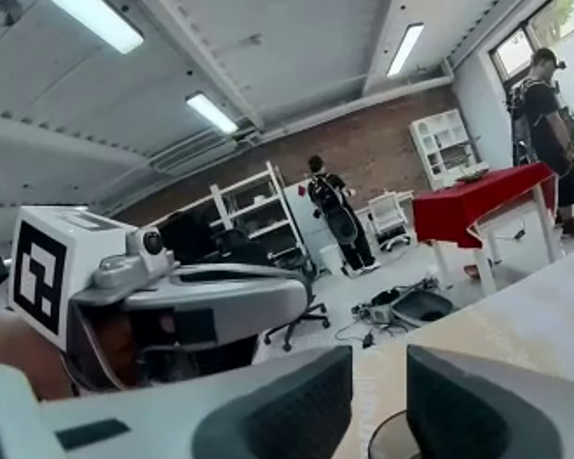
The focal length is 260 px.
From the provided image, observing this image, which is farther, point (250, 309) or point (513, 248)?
point (513, 248)

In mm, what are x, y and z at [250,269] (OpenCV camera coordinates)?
(-26, 28, 189)

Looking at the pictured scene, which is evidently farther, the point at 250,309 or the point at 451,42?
the point at 451,42

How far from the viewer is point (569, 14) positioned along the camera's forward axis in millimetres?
1343

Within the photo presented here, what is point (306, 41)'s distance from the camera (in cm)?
273.4

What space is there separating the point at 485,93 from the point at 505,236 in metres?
2.80

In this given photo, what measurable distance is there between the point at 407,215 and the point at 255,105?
10.315ft

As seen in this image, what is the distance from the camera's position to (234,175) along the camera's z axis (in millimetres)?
5098

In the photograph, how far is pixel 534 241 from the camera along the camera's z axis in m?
1.67

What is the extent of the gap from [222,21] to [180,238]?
3237 mm

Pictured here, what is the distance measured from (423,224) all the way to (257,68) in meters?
2.78

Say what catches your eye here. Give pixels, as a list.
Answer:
- cup (396, 451)

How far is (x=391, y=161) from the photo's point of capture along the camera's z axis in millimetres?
4479

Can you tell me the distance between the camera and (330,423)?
0.285 feet

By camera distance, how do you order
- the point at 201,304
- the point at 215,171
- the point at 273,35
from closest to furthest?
the point at 201,304 → the point at 273,35 → the point at 215,171

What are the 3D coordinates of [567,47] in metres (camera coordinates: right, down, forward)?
(3.239, -2.357, 1.596)

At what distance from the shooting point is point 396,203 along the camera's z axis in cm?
398.6

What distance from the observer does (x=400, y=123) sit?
437.4cm
